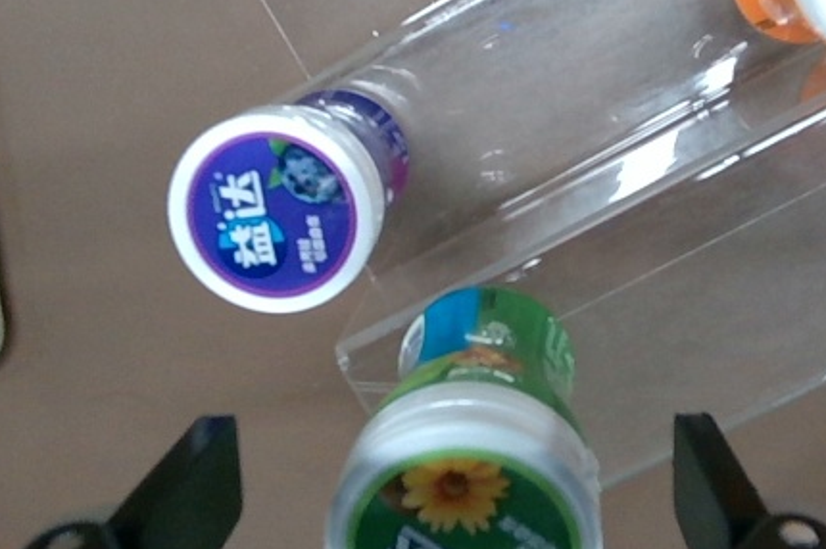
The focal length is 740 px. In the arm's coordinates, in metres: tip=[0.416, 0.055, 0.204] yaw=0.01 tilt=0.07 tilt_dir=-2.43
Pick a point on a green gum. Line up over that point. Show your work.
Green gum: at (469, 503)
Spot straight below the gripper: (463, 422)
Error right in the image ≈ 0.003 m
Error up in the image ≈ -0.007 m
Image right, in the arm's axes = (cos(yaw), sin(yaw)) = (cos(0.01), sin(0.01)) = (1.000, 0.010)
Image up, in the arm's axes = (-sin(yaw), cos(yaw)) = (-0.010, 1.000)
Move = error right * image right + error up * image up = 0.003 * (1.000, 0.010) + (-0.007) * (-0.010, 1.000) = (0.003, -0.007) m
Goal = tip + move = (0.416, 0.055) + (0.003, -0.007) = (0.419, 0.048) m
Length of the move = sqrt(0.003^2 + (-0.007)^2) = 0.008 m
Lined up before the move (within 0.02 m)? 0.008 < 0.02, so yes
